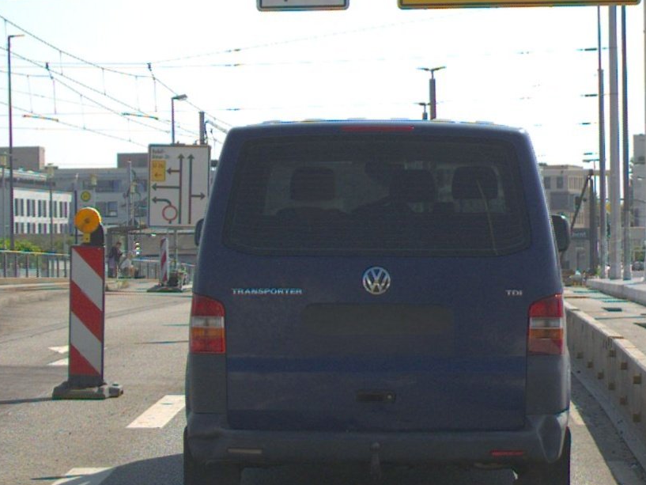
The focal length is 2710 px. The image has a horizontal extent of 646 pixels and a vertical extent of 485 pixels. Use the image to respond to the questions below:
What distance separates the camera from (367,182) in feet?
40.5

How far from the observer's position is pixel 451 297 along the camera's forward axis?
1233cm

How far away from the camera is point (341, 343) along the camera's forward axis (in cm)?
1244

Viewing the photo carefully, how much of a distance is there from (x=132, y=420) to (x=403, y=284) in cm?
723

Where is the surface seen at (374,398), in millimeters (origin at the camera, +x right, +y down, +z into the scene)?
(235, 702, 12295)

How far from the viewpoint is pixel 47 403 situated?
2074 centimetres

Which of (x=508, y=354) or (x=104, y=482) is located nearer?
(x=508, y=354)

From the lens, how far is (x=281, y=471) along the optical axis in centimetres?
1228

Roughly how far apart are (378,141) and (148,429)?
21.1 ft

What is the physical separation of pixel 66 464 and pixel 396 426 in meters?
4.16

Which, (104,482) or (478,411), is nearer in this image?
(478,411)

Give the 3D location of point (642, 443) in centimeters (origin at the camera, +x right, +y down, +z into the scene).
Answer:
(205, 128, 1737)

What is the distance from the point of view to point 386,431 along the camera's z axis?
12.3 meters

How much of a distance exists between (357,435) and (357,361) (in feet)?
1.09

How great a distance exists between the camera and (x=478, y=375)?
12302 mm

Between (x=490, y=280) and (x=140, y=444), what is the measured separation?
531cm

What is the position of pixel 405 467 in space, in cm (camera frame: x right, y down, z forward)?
(37, 102, 1233)

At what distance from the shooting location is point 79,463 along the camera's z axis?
631 inches

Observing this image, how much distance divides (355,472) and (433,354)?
0.64m

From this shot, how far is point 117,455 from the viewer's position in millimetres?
16477
